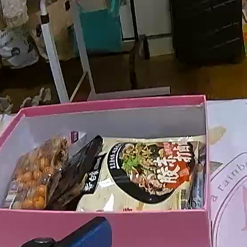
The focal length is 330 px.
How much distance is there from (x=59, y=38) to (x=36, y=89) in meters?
0.321

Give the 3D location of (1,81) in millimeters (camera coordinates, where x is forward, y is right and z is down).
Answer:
(1845, -731, -250)

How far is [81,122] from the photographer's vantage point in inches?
19.32

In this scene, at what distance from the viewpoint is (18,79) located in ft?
6.054

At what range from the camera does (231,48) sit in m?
1.614

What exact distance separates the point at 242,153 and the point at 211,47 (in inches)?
49.54

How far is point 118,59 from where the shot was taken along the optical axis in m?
1.794

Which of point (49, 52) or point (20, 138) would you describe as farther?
point (49, 52)

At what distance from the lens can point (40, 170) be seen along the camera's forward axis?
1.424ft

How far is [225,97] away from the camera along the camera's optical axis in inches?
55.75

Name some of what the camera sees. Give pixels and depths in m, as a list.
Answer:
- dark packet [76, 175]: 0.388 m
- big noodle packet [149, 175]: 0.365 m
- pink box [127, 242]: 0.309 m
- orange snack bag [36, 175]: 0.427 m

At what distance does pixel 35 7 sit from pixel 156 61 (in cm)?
73.8

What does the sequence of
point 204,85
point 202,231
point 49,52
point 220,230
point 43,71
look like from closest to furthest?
point 202,231, point 220,230, point 49,52, point 204,85, point 43,71

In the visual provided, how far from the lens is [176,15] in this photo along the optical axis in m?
1.548

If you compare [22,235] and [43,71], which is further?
[43,71]

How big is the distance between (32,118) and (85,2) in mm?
1478

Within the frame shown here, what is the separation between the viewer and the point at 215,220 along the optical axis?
15.11 inches

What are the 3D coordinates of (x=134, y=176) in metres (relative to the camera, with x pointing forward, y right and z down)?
(0.366, 0.012, 0.059)
